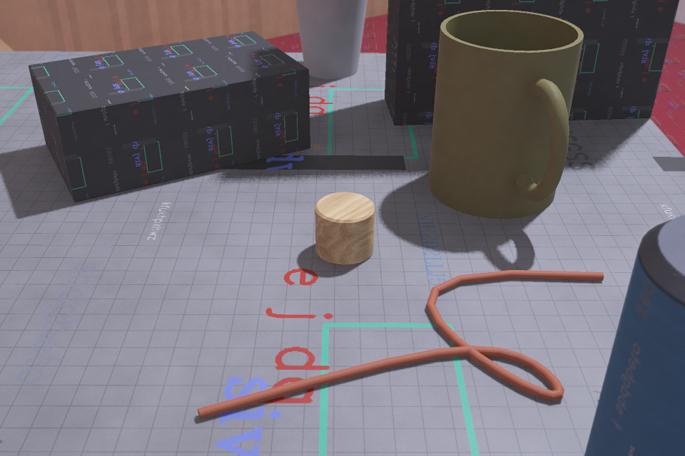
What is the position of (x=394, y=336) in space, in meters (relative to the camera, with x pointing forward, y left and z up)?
(0.370, -0.026, -0.054)

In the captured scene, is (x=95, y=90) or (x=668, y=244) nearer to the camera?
(x=668, y=244)

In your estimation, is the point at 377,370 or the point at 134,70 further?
the point at 134,70

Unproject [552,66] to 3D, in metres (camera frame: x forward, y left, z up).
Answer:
(0.418, -0.118, 0.091)

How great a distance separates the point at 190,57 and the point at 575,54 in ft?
0.876

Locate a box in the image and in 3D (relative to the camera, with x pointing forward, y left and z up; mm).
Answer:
[170, 111], at (482, 111, 75)

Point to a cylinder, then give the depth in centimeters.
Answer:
(344, 228), 40.8 centimeters

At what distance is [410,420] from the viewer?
323 millimetres

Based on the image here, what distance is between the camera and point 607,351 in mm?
362

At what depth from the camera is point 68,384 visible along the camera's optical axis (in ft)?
1.117

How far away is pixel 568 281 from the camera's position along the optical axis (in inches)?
16.18

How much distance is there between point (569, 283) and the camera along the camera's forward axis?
41.0 centimetres

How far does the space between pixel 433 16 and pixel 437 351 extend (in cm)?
28.5

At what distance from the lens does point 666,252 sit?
19.4cm

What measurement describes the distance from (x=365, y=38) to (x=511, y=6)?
3.227 meters

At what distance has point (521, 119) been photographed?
43.2 cm

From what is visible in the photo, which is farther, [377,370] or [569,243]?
[569,243]

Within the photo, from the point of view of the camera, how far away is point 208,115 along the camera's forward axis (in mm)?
497

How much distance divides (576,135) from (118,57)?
0.347m
